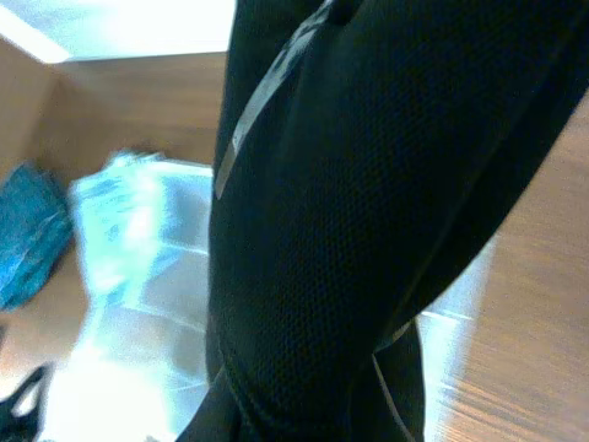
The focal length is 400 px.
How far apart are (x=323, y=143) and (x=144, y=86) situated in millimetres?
818

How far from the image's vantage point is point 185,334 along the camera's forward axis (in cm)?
55.8

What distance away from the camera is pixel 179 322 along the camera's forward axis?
0.569 metres

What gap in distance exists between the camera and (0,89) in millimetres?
896

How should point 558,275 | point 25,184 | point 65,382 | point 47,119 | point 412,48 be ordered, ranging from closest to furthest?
point 412,48
point 558,275
point 65,382
point 25,184
point 47,119

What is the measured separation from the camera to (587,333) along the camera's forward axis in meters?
0.366

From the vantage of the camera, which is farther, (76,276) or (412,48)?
(76,276)

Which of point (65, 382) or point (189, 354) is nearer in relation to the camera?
point (189, 354)

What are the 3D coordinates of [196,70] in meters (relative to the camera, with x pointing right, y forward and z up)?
(-0.180, 0.720, 0.276)

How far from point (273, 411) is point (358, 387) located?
15 millimetres

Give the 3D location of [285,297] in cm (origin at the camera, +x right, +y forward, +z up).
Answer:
(-0.2, 6.7, -1.3)

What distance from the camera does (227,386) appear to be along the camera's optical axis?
68 millimetres

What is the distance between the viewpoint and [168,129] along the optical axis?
0.709 metres

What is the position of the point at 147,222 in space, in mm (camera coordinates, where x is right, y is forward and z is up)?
(-226, 601, -3)

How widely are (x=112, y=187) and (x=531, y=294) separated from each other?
61.2 cm

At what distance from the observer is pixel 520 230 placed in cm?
41.3

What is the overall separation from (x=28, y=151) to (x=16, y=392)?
0.700m

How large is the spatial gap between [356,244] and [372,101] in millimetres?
22

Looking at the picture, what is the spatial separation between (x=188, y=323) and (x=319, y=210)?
1.770ft

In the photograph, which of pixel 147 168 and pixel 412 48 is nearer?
pixel 412 48

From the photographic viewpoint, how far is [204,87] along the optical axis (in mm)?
698

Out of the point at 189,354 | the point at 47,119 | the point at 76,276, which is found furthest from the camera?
the point at 47,119

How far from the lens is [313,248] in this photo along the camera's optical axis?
6.6 centimetres
